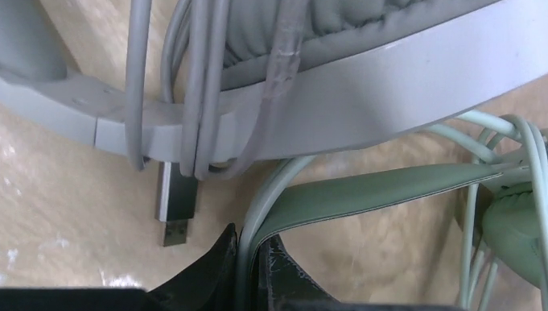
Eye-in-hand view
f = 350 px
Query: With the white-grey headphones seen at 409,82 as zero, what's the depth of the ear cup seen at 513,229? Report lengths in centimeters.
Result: The ear cup seen at 513,229 is 8.8 cm farther back.
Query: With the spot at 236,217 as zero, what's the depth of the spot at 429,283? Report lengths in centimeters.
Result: The spot at 429,283 is 4.4 cm farther back.
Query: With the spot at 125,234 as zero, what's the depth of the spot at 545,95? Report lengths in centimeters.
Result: The spot at 545,95 is 6.4 cm farther back.
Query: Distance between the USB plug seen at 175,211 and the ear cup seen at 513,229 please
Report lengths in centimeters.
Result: It comes to 15.9 cm.
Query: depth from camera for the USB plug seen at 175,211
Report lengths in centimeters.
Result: Roughly 14.4 cm from the viewpoint.
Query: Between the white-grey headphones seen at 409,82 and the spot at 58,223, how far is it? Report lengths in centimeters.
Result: 14.1 cm or so.
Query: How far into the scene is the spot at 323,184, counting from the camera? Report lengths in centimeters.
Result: 14.0 cm.
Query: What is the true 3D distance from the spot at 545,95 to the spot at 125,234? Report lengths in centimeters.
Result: roughly 25.0 cm
